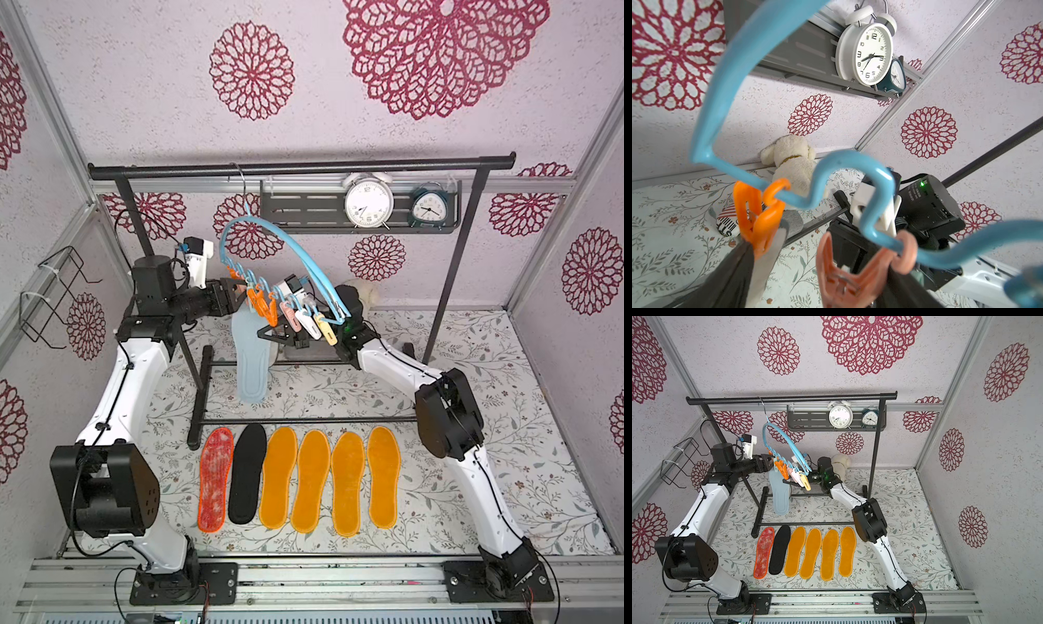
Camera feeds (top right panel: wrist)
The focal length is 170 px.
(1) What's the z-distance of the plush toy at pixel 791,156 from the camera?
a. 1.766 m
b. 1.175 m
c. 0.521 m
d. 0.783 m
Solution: c. 0.521 m
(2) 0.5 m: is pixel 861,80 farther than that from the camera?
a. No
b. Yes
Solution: a. No
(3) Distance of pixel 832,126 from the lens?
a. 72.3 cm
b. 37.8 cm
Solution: a. 72.3 cm
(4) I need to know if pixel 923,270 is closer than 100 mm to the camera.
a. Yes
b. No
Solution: b. No
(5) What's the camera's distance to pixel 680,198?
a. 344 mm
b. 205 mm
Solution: a. 344 mm
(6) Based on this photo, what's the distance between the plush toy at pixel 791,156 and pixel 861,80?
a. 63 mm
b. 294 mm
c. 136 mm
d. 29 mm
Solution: b. 294 mm
